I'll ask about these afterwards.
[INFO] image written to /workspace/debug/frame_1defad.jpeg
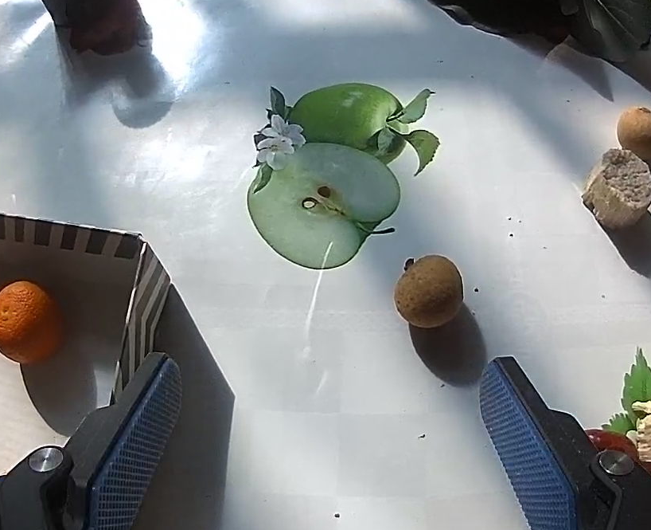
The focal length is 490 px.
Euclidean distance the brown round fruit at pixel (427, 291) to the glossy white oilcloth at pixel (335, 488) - 7.3 centimeters
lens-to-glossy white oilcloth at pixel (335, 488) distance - 15.4 centimeters
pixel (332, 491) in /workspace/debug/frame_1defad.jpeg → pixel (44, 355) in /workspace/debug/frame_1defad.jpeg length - 11.4 centimeters
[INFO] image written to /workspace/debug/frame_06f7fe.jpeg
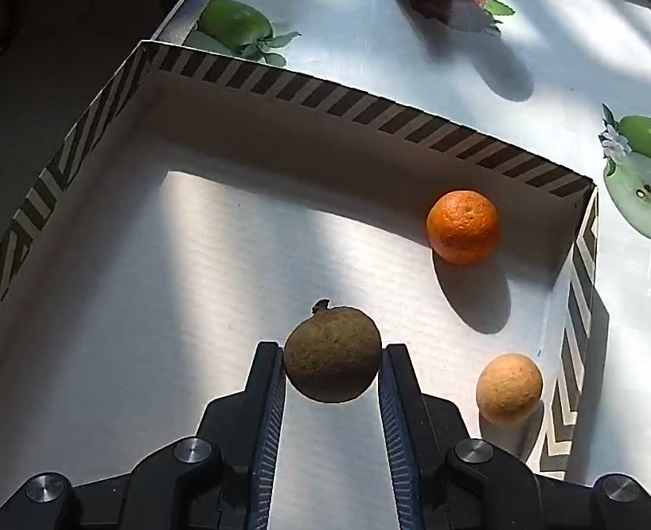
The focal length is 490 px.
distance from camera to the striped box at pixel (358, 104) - 20.4 centimeters
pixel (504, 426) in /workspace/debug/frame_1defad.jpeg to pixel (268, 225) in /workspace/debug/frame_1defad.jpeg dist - 12.2 centimeters
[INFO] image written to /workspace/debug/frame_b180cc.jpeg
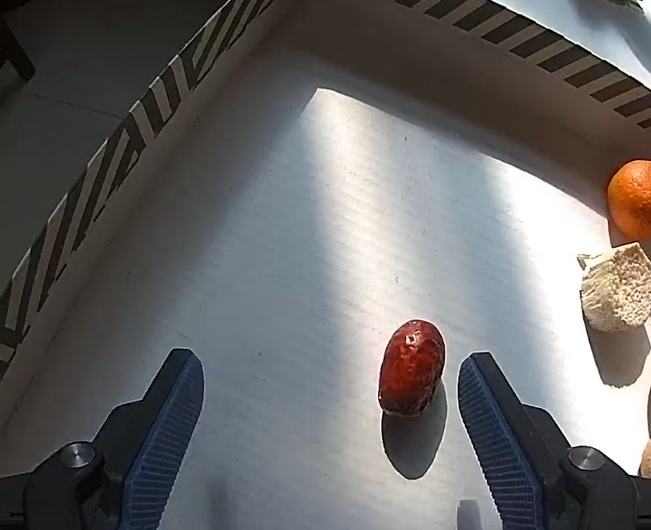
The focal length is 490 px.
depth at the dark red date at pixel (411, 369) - 12.6 centimeters
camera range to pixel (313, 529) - 13.1 centimeters
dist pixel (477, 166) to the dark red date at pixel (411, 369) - 8.7 centimeters
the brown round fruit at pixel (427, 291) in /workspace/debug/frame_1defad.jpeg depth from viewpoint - 15.7 centimeters
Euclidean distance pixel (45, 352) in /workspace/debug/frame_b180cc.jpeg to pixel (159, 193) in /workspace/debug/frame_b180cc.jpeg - 6.7 centimeters
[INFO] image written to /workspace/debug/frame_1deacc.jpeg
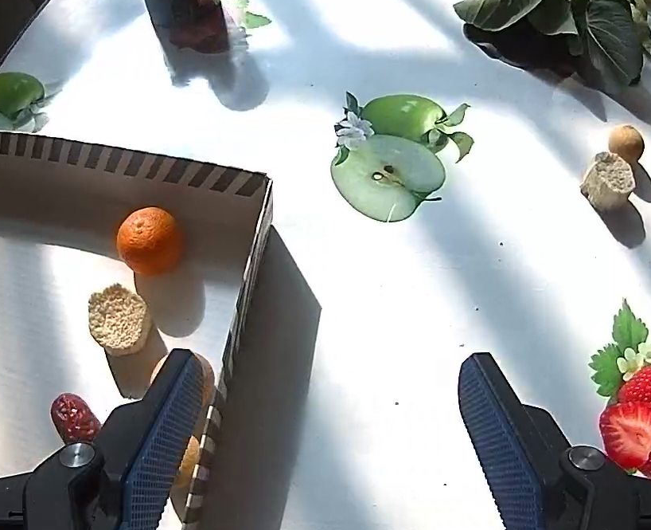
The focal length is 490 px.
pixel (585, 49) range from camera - 31.0 centimeters
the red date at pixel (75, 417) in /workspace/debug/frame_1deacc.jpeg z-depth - 17.7 centimeters
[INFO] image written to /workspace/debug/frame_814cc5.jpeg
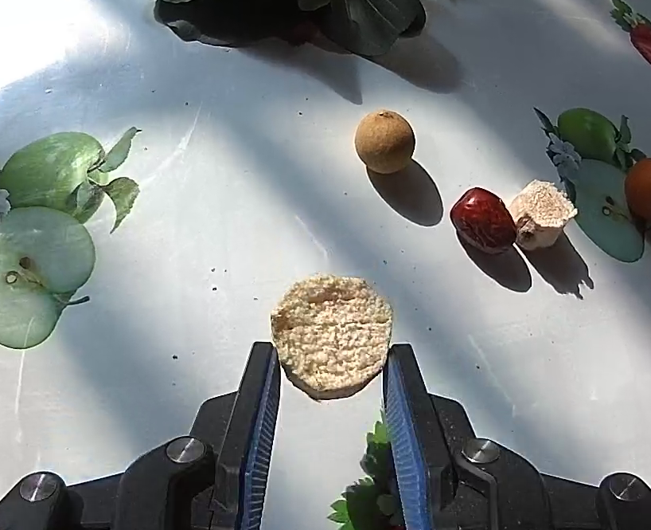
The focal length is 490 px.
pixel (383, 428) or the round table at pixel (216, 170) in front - pixel (383, 428)
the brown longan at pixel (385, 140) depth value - 17.9 centimeters
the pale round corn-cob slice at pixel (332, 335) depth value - 11.4 centimeters
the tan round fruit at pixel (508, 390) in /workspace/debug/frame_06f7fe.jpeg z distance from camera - 16.5 centimeters
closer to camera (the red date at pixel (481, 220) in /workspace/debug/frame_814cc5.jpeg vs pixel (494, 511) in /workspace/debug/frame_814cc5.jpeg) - pixel (494, 511) in /workspace/debug/frame_814cc5.jpeg
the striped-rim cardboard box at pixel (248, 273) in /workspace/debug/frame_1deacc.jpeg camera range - 19.7 centimeters
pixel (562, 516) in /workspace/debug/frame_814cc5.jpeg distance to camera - 6.6 centimeters
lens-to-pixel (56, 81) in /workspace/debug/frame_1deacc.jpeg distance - 29.1 centimeters
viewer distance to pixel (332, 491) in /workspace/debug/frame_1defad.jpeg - 15.4 centimeters
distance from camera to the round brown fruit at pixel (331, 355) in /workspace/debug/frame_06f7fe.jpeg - 11.5 centimeters
